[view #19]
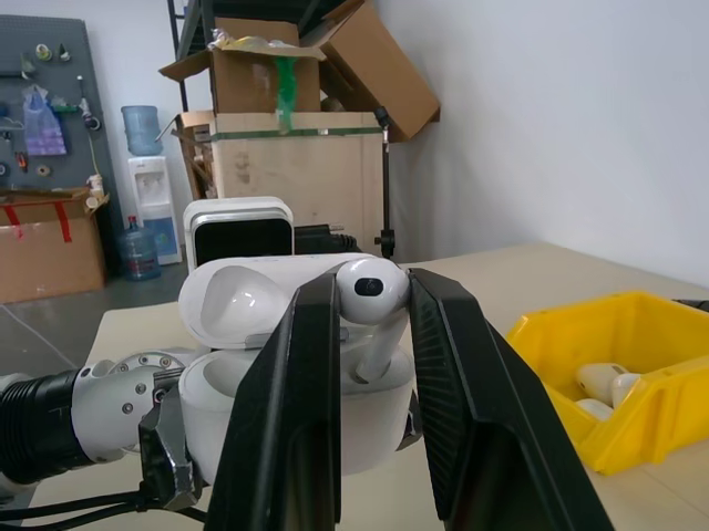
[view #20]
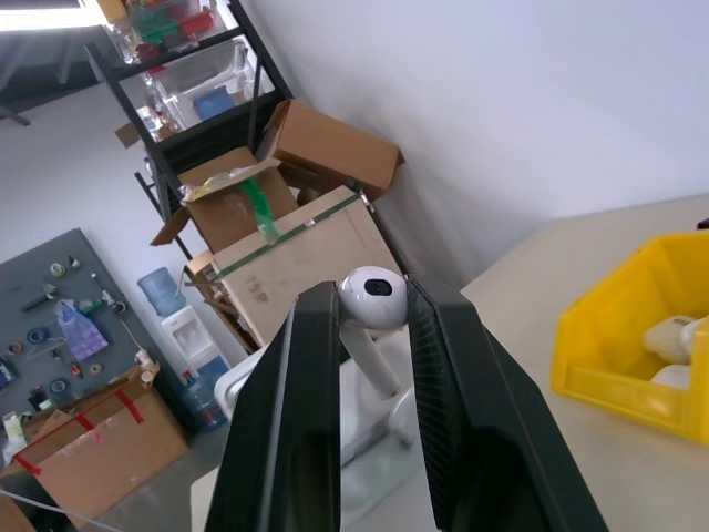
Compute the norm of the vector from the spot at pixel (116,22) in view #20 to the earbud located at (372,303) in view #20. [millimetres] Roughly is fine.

Roughly 1502 mm.

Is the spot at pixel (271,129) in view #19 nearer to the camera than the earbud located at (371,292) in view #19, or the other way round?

The earbud located at (371,292) in view #19.

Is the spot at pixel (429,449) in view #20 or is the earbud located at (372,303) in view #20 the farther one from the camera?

The earbud located at (372,303) in view #20.

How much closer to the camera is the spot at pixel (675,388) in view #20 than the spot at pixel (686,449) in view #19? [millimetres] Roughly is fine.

45 mm.

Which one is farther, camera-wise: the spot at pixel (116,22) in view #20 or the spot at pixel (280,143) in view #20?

The spot at pixel (116,22) in view #20.

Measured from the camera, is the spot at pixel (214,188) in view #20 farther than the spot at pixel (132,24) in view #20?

Nope.

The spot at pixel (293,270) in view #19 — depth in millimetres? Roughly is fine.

Roughly 137 mm.

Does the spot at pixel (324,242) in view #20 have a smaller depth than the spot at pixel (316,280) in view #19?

Nope.

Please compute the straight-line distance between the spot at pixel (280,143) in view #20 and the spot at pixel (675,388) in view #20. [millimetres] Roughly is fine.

Roughly 928 mm.

